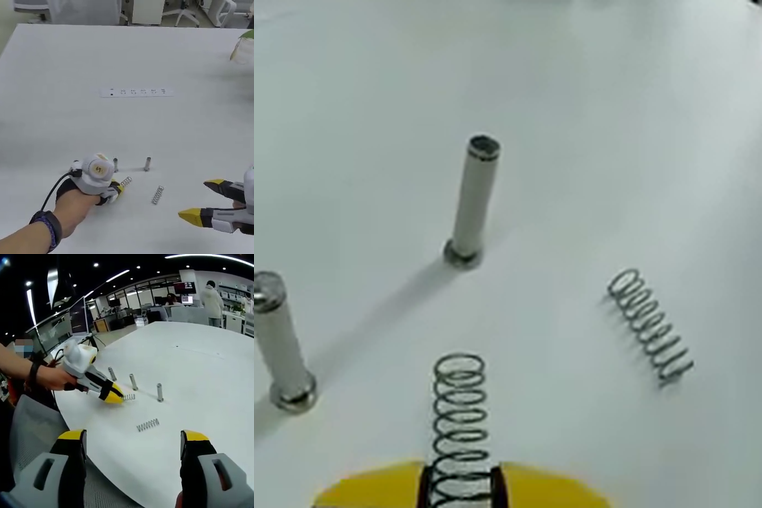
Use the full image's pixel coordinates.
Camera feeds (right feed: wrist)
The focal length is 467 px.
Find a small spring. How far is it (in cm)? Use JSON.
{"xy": [462, 423], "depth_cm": 15.0}
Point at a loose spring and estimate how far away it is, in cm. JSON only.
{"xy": [650, 323], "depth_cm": 18.7}
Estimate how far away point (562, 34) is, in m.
0.444
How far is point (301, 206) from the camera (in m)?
0.211
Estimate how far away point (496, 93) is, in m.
0.318
